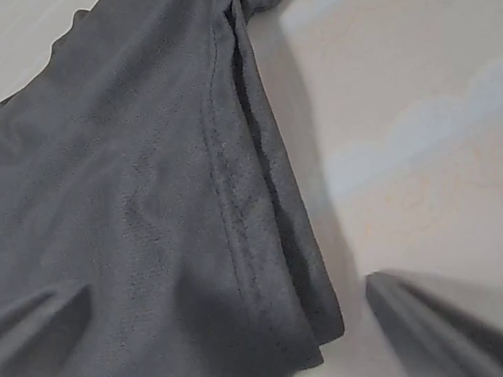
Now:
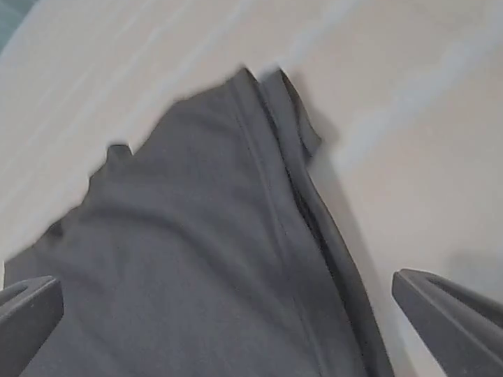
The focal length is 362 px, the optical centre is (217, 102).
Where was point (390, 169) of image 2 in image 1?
[358, 21]
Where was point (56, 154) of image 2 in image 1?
[25, 43]
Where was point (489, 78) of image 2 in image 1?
out of view
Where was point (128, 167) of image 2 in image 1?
[91, 34]
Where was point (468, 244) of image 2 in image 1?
[435, 91]
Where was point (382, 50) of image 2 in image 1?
out of view
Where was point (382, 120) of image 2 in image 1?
out of view
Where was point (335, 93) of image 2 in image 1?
out of view
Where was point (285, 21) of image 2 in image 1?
out of view
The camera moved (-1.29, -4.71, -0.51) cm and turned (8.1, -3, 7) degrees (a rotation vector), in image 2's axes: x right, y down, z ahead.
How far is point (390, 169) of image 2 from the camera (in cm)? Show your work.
Match in image 1: (358, 21)
Lens distortion: too large to triangulate
Depth ≈ 14.1 cm
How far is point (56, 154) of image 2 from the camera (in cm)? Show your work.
Match in image 1: (25, 43)
Lens distortion: too large to triangulate
Depth ≈ 40.2 cm
